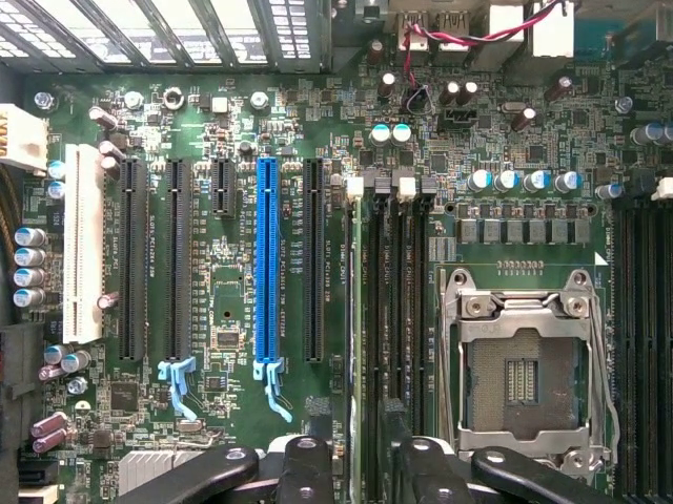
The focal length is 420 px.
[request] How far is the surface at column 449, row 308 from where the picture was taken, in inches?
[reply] Approximately 7.5 in.
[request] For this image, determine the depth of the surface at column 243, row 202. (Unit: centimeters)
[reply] Somewhere near 19.3 cm.
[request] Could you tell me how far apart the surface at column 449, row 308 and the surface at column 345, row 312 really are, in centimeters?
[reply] It comes to 4.8 cm.
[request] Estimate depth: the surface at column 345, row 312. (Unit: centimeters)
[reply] Its depth is about 18.9 cm.
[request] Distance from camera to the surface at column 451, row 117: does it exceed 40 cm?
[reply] no
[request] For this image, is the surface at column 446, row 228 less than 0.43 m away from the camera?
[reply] yes
